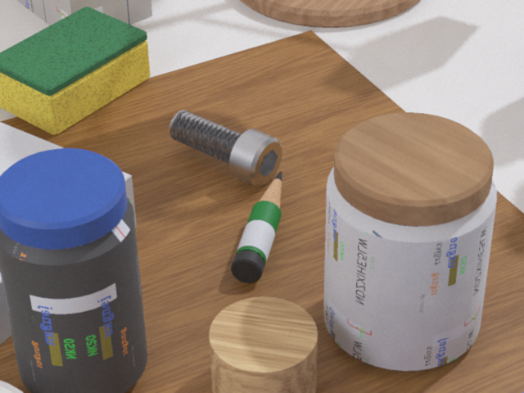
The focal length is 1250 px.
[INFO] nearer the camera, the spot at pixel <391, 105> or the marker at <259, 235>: the marker at <259, 235>
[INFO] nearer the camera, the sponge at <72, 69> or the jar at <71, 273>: the jar
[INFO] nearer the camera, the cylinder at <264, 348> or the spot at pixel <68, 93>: the cylinder at <264, 348>
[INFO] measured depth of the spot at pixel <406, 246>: 0.56 m
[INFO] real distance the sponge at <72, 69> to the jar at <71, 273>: 0.26 m
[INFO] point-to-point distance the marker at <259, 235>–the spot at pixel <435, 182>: 0.14 m
